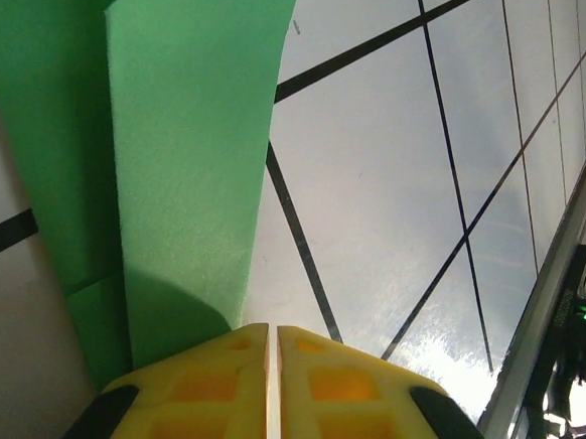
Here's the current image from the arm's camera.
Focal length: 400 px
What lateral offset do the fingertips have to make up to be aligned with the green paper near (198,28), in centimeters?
left 1.3 cm
